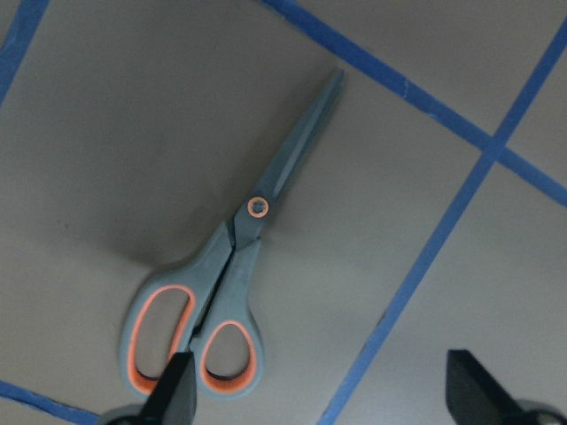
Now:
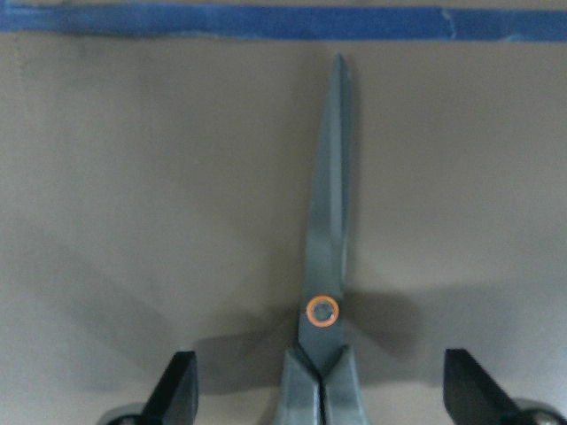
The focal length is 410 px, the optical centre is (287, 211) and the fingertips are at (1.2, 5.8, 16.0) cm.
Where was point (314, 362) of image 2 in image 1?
[237, 234]
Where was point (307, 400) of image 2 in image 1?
[221, 255]
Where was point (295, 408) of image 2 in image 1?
[211, 256]
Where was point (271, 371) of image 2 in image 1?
[208, 227]
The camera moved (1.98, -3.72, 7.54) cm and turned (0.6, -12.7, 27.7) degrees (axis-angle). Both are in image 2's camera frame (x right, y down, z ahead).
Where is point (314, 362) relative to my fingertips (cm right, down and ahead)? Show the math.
Same point in image 1: (237, 234)
Lens distortion: small
Without the rotation = (237, 234) rotated by (-0.6, 12.7, -27.7) degrees = (342, 237)
Disparity in y = 237 - 362 = -125 px
Pixels from centre = 237 - 211 = 26 px
Depth = (focal length * move down - pixels from centre * move ahead) / disparity = (410 * (-3.72) - 26 * 7.54) / (-125) = (-1525.2 - 196.04) / (-125) = -1721.24 / (-125) = 13.8 cm
Right of the camera = (x - centre x) * depth / focal length = (314 - 287) * 13.8 / 410 = 0.9 cm
Down from the camera = (y - centre y) * depth / focal length = (362 - 211) * 13.8 / 410 = 5.1 cm
Offset = (right, down, depth) - fingertips = (0.9, 5.1, 13.8) - (1.2, 5.8, 16.0) = (-0.3, -0.7, -2.2) cm
Between the fingers? yes
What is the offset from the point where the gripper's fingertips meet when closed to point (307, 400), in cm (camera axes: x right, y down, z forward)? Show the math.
Same point in image 1: (221, 255)
Lens distortion: small
Without the rotation = (221, 255) rotated by (-0.6, 12.7, -27.7) degrees = (338, 263)
Disparity in y = 263 - 400 = -137 px
Pixels from centre = 263 - 211 = 52 px
Depth = (focal length * move down - pixels from centre * move ahead) / disparity = (410 * (-3.72) - 52 * 7.54) / (-137) = (-1525.2 - 392.08) / (-137) = -1917.28 / (-137) = 14.0 cm
Right of the camera = (x - centre x) * depth / focal length = (307 - 287) * 14.0 / 410 = 0.7 cm
Down from the camera = (y - centre y) * depth / focal length = (400 - 211) * 14.0 / 410 = 6.5 cm
Offset = (right, down, depth) - fingertips = (0.7, 6.5, 14.0) - (1.2, 5.8, 16.0) = (-0.5, 0.7, -2.0) cm
Between the fingers? yes
